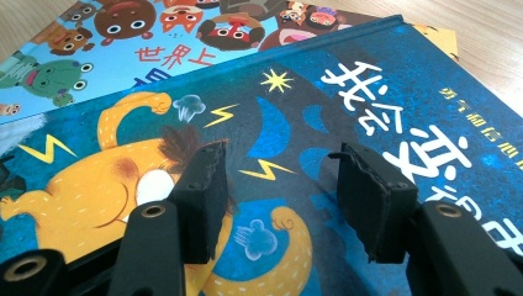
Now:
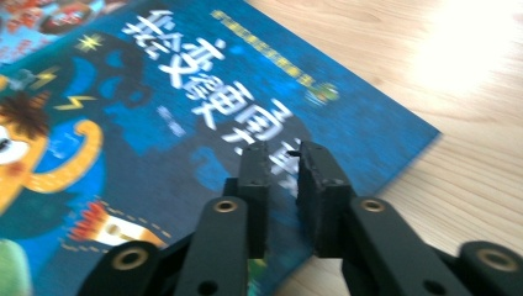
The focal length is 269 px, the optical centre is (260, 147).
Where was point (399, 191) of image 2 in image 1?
out of view
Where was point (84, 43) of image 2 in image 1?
[271, 81]
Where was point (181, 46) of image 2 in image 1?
[407, 128]
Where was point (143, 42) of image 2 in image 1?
[351, 104]
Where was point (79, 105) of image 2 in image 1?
[272, 176]
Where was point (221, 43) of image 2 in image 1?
[465, 143]
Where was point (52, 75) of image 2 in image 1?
[227, 113]
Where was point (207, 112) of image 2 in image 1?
hidden
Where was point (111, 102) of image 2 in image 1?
[319, 189]
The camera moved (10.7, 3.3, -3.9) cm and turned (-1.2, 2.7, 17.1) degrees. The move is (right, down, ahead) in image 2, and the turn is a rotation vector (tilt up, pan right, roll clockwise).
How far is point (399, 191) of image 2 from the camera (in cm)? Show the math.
In image 1: out of view, so can't triangulate
Depth by eye ≈ 13.7 cm
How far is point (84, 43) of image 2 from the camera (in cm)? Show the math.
In image 1: (271, 81)
Lens distortion: small
Corrected for the turn = (271, 81) rotated by (1.2, -2.7, -17.1) degrees = (238, 77)
Shift in x = 238 - 84 = 154 px
Pixels from centre = 238 - 260 = -22 px
Depth = (focal length · move right - pixels from centre · move ahead) / shift = (269 · 10.7 - (-22) · (-3.9)) / 154 = (2878.3 - 85.8) / 154 = 2792.5 / 154 = 18.1 cm
